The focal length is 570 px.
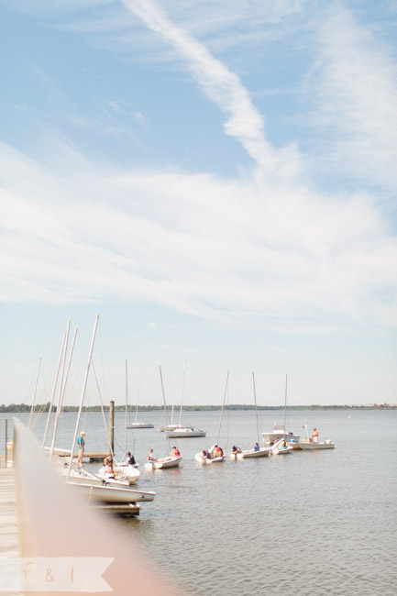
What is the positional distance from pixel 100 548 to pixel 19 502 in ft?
8.35

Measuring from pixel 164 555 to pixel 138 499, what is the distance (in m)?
6.08

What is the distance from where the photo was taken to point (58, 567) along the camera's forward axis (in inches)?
86.1

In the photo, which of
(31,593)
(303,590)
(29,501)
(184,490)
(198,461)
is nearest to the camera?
(31,593)

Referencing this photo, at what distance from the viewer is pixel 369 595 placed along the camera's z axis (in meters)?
18.8

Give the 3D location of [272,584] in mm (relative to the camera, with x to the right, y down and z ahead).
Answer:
(2592, 9999, 19812)

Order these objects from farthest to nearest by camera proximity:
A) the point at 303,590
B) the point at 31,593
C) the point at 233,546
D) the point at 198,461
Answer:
the point at 198,461, the point at 233,546, the point at 303,590, the point at 31,593

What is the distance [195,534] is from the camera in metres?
27.2

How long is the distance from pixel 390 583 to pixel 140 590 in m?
22.1

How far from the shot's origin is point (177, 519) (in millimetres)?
30688

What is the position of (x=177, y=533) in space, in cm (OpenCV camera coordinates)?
(-102, 1134, 2738)

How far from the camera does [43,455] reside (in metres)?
4.20

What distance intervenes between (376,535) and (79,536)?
28.8 metres

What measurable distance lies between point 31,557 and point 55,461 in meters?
41.6

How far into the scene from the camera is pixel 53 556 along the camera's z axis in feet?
7.20

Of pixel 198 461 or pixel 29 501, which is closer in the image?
pixel 29 501

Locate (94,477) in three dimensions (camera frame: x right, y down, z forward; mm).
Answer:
(-5726, 9906, 31375)

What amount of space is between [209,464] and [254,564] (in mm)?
36838

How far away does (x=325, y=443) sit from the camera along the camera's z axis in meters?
79.3

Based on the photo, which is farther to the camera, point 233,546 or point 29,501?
point 233,546

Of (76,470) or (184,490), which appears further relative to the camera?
(184,490)

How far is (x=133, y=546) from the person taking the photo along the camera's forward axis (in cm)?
2436

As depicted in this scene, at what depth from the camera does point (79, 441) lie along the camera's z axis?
143 ft
